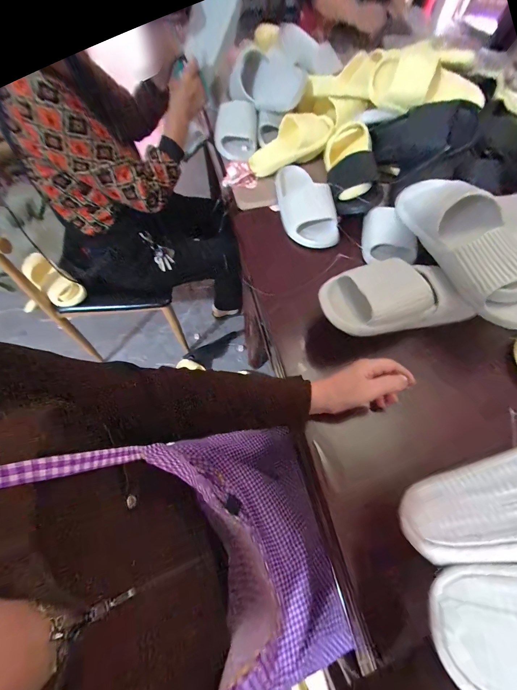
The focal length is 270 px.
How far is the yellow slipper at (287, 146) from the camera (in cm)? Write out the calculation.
Opposite edges: (313, 113), (258, 178)
Actual size parallel to the image plane ≈ 21.8 cm
Size in the image = √((313 − 258)² + (178 − 113)²) = 85 px
Depth = focal length × actual size ÷ size in the image = 270 × 21.8 ÷ 85 = 69.2 cm
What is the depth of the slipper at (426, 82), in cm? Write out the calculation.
Opposite edges: (369, 97), (479, 89)
Actual size parallel to the image plane ≈ 25.1 cm
Size in the image = √((479 − 369)² + (97 − 89)²) = 110 px
Depth = focal length × actual size ÷ size in the image = 270 × 25.1 ÷ 110 = 61.6 cm
